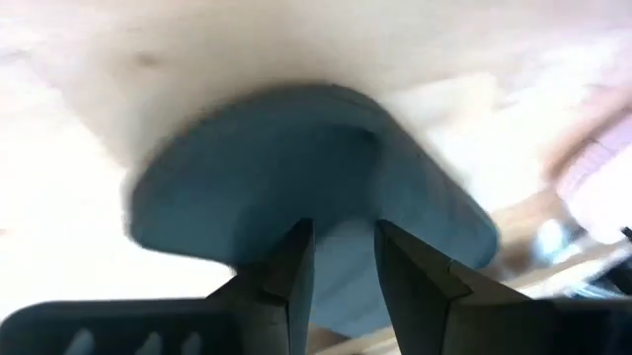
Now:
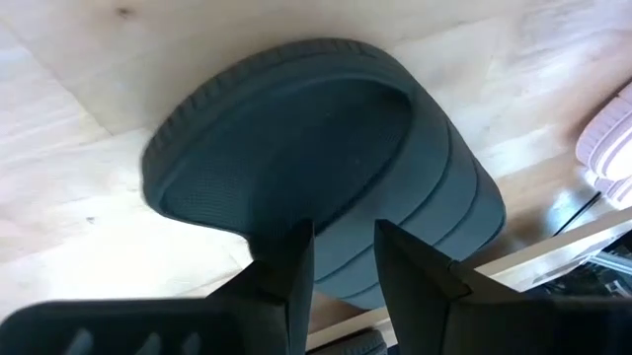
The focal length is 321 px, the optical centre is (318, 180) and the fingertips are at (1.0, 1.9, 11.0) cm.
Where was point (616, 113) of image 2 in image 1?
[592, 155]
